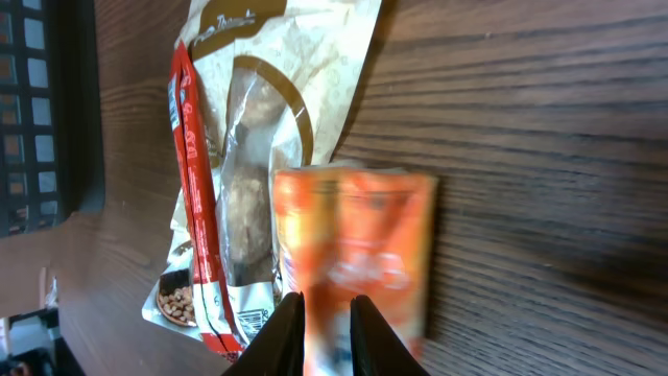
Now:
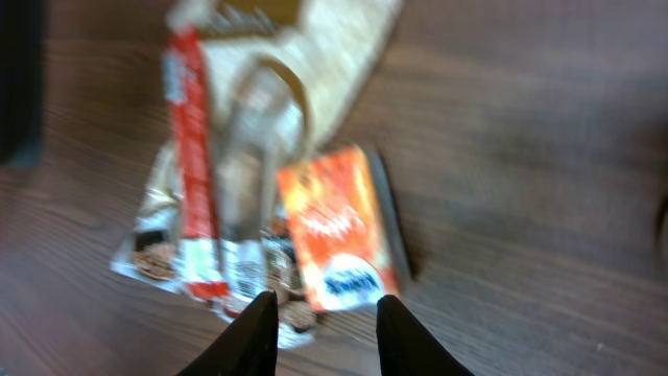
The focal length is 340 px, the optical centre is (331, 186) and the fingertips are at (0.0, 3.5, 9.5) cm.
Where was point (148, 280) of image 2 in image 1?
[175, 328]
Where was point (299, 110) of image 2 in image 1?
[294, 115]
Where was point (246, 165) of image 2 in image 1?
[246, 190]
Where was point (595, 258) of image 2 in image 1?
out of view
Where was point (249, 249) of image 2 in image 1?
[256, 294]
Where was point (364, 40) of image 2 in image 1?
[359, 13]
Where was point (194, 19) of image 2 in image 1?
[188, 38]
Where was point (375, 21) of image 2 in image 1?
out of view
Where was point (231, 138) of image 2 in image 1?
[227, 160]
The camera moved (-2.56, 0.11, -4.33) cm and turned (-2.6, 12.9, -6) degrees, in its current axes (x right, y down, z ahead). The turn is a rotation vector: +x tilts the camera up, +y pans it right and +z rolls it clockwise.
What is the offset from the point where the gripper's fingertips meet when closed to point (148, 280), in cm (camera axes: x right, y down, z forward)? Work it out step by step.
Same point in image 1: (175, 328)
Lens distortion: small
With the camera's turn undone = (175, 328) rotated by (2.6, -12.9, 6) degrees = (58, 306)
Parallax in x = 58 - 148 = -90 px
Pixels from centre = 58 - 331 = -273 px
Depth = (focal length * move right - pixels from centre * move ahead) / parallax = (340 * (-2.56) - (-273) * (-4.33)) / (-90) = (-870.4 - 1182.09) / (-90) = -2052.49 / (-90) = 22.8 cm
Right of the camera: about -12.4 cm
Down from the camera: about 6.4 cm
From the fingertips = (right, down, depth) - fingertips = (-12.4, 6.4, 22.8) - (0.0, 3.5, 9.5) = (-12.4, 2.9, 13.3) cm
Is that point where the fingertips would close? no
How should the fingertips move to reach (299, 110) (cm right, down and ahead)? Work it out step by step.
Same point in image 1: (294, 115)
Lens distortion: small
With the camera's turn undone = (294, 115) rotated by (2.6, -12.9, 6) degrees = (222, 87)
Parallax in x = 222 - 299 = -77 px
Pixels from centre = 222 - 331 = -109 px
Depth = (focal length * move right - pixels from centre * move ahead) / parallax = (340 * (-2.56) - (-109) * (-4.33)) / (-77) = (-870.4 - 471.97) / (-77) = -1342.37 / (-77) = 17.4 cm
Right of the camera = (x - centre x) * depth / focal length = (299 - 331) * 17.4 / 340 = -1.6 cm
Down from the camera = (y - centre y) * depth / focal length = (110 - 186) * 17.4 / 340 = -3.9 cm
From the fingertips = (right, down, depth) - fingertips = (-1.6, -3.9, 17.4) - (0.0, 3.5, 9.5) = (-1.6, -7.4, 7.9) cm
Is that point where the fingertips would close? no
